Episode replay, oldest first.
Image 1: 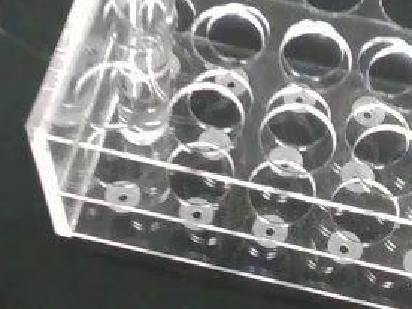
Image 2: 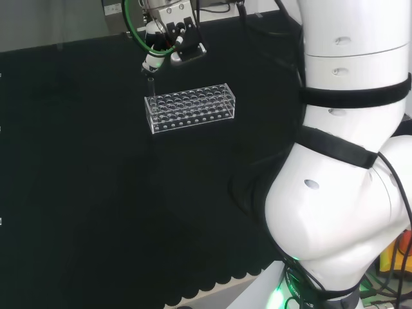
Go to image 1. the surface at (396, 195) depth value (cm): 26
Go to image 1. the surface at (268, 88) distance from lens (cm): 26
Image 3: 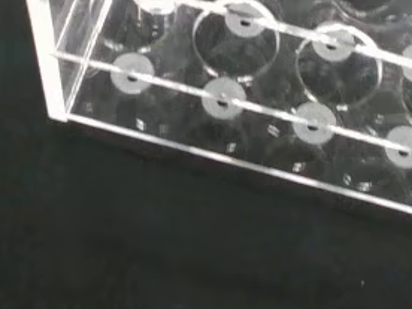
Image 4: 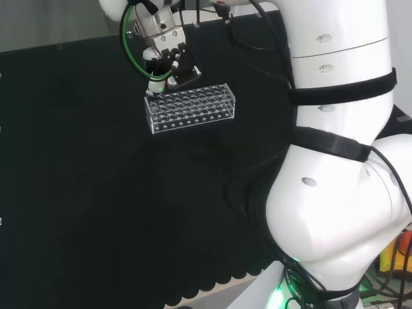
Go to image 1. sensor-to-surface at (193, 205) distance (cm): 29
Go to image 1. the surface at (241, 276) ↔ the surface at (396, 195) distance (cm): 6
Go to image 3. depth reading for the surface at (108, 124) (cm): 23
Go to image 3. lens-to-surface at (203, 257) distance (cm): 22
